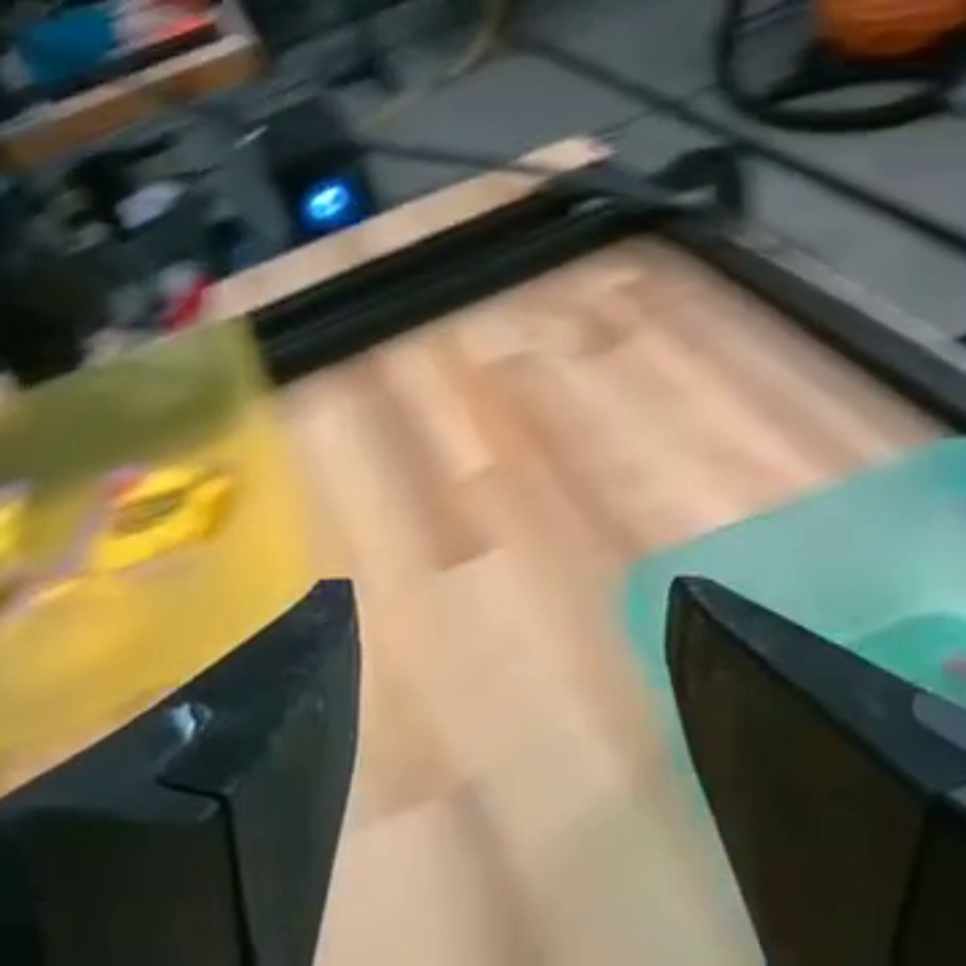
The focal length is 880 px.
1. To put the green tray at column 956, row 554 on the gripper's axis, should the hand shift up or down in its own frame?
down
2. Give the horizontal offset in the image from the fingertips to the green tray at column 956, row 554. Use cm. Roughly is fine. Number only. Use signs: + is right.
+15
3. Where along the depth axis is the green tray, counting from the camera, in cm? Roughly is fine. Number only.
28
